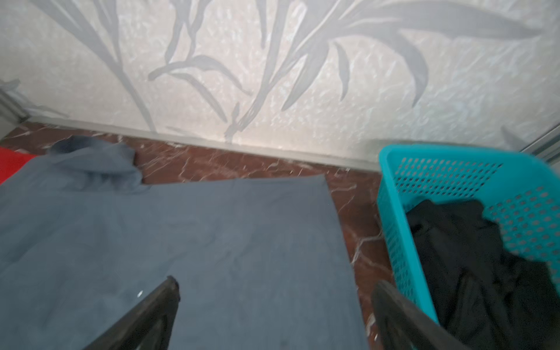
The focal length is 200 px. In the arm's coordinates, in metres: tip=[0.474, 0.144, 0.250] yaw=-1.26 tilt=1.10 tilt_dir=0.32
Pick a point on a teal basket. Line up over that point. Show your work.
Teal basket: pixel (442, 174)
Going straight down, the gripper lands at: (275, 317)
Offset right in the image: about 0.305 m
Offset up in the image: about 0.194 m
Image right, in the arm's axes = (cos(yaw), sin(yaw)) = (cos(-1.26), sin(-1.26)) = (0.306, -0.952)
Image up, in the arm's axes = (-sin(yaw), cos(yaw)) = (0.952, 0.306)
Move = offset right * image right + offset up * image up = 0.305 * (0.306, -0.952) + 0.194 * (0.952, 0.306) = (0.278, -0.231) m
New position = tip + move = (0.474, 0.144) + (0.278, -0.231) = (0.752, -0.087) m
Distance to move = sqrt(0.278^2 + (-0.231)^2) = 0.361 m
Lined up already (within 0.02 m)? 0.361 >= 0.02, so no
